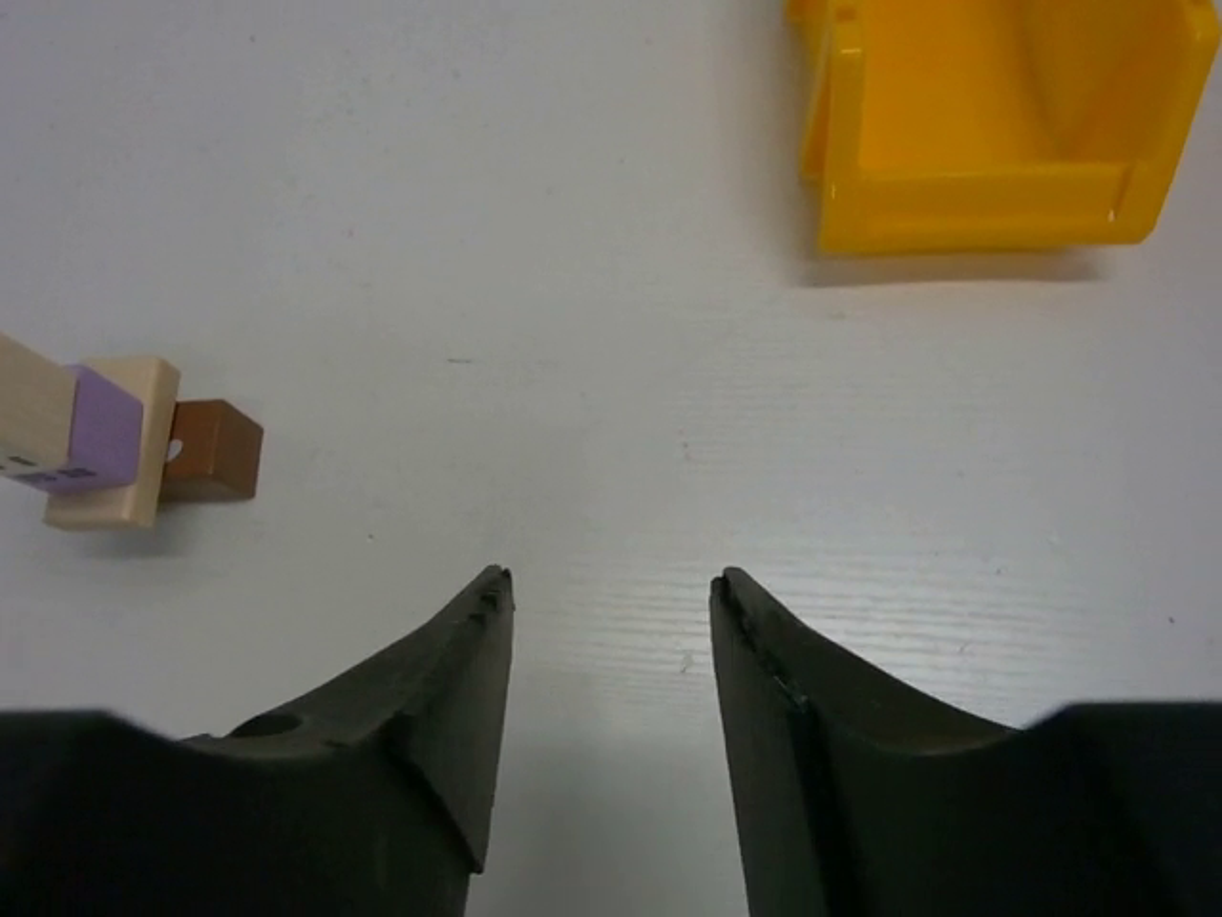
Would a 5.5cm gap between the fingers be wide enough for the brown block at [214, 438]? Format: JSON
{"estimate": true}

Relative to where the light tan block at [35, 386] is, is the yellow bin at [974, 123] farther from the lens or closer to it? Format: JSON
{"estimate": "farther"}

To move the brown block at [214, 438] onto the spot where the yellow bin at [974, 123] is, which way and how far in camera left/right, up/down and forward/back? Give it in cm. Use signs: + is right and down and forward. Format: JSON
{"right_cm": 29.2, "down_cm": -13.7, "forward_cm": 6.1}

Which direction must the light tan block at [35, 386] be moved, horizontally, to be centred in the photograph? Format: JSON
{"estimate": "right"}

